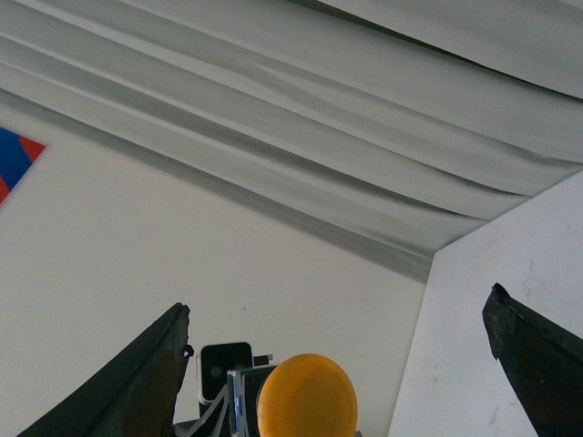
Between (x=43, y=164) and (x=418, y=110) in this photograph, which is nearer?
(x=418, y=110)

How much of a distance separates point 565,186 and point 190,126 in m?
0.681

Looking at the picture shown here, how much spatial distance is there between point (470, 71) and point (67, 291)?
89.6cm

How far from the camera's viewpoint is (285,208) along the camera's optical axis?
3.109ft

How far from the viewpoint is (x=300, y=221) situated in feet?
3.082

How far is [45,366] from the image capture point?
776 millimetres

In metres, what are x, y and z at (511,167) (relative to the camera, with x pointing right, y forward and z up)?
(0.347, 0.570, 0.087)

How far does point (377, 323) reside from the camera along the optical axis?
878 mm

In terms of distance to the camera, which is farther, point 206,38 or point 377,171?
point 377,171

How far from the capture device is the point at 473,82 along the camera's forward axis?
442 millimetres

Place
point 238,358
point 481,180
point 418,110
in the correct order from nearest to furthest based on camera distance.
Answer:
point 238,358
point 418,110
point 481,180

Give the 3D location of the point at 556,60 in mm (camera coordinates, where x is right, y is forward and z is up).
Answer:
(277, 377, 171)

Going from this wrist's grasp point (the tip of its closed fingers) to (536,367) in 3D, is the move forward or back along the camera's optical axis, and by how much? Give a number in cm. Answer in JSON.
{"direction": "back", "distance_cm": 2.0}

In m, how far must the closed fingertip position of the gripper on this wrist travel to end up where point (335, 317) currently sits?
0.803

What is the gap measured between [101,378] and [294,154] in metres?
0.671

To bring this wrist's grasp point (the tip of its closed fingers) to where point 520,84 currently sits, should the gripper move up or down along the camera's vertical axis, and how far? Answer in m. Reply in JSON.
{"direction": "up", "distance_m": 0.187}

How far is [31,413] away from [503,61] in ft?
3.364

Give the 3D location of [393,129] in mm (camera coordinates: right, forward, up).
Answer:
(158, 567, 146)

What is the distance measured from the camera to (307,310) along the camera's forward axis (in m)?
0.867

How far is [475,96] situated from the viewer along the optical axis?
456 millimetres

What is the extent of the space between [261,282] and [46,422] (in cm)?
82.2

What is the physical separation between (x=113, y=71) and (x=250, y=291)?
54.0 cm

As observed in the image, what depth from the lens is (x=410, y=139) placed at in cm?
57.5

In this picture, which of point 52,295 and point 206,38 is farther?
point 52,295

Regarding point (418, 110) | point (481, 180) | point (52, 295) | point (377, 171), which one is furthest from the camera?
point (52, 295)

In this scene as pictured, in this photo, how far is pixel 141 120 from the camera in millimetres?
804

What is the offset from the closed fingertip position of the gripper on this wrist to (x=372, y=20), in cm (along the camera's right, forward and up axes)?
(8.2, 30.2, 24.9)
